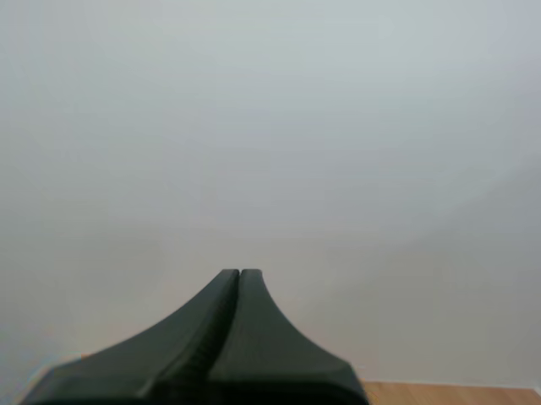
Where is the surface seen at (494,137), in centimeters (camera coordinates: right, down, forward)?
(32.1, -9.4, 48.0)

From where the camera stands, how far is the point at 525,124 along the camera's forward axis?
47.4 centimetres

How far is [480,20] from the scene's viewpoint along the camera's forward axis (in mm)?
429

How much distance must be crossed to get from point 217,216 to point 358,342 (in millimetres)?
321

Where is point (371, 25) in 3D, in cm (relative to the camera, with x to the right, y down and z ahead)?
(12.4, -22.8, 42.5)

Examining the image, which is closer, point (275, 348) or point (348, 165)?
point (275, 348)

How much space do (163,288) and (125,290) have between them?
6.3 centimetres

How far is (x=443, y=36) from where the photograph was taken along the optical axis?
1.419ft

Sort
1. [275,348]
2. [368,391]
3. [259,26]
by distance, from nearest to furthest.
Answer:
[275,348], [259,26], [368,391]

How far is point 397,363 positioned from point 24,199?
2.154ft

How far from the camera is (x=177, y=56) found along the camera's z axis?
0.43m

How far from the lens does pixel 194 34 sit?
1.377 feet

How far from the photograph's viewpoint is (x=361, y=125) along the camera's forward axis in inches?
18.74

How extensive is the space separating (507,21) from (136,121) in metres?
0.52

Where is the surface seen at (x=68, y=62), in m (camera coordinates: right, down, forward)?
(-0.274, -0.182, 0.428)

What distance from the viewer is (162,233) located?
514mm

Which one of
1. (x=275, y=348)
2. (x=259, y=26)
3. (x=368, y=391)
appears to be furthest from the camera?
(x=368, y=391)

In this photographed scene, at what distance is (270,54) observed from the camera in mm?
431

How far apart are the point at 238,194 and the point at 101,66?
252mm

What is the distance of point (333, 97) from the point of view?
0.46 meters

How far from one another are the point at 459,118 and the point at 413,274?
0.25 m

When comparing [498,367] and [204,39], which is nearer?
[204,39]

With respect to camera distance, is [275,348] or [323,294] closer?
[275,348]
